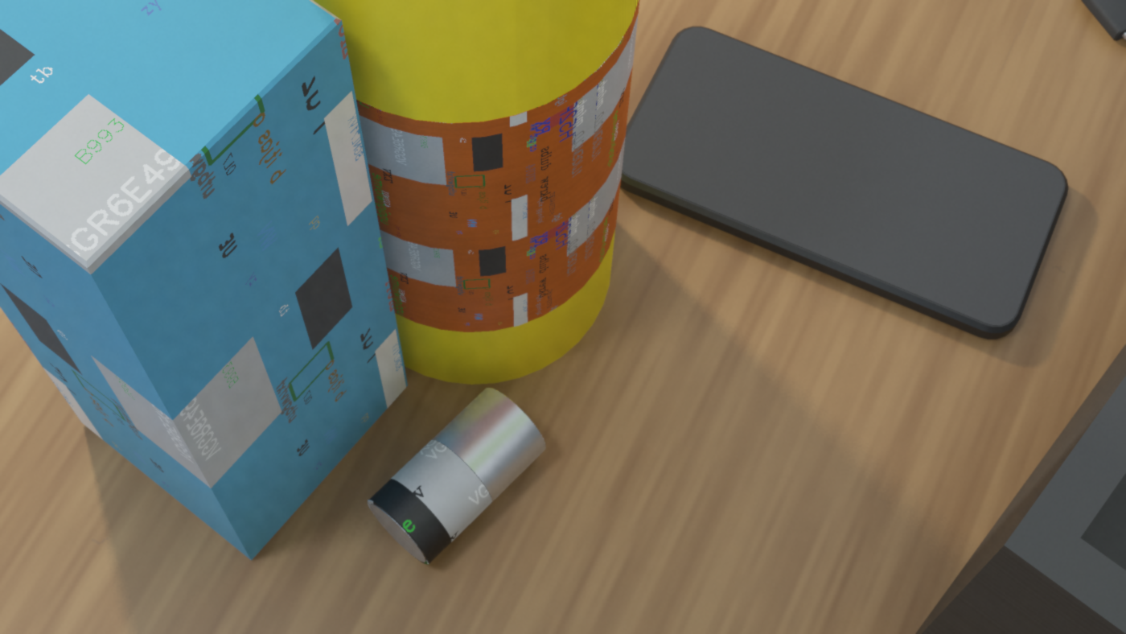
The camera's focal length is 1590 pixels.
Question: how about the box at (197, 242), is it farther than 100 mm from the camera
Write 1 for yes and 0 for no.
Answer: 1

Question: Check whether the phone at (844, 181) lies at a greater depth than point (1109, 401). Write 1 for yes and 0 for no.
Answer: 1

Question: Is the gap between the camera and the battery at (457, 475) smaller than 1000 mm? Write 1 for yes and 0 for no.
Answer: 1

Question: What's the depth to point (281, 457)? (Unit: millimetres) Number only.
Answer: 444

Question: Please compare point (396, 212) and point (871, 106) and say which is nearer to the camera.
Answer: point (396, 212)

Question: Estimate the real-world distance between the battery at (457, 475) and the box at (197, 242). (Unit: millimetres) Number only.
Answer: 153

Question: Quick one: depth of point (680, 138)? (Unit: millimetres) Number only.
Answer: 531

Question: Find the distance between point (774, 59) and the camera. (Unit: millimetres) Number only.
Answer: 545

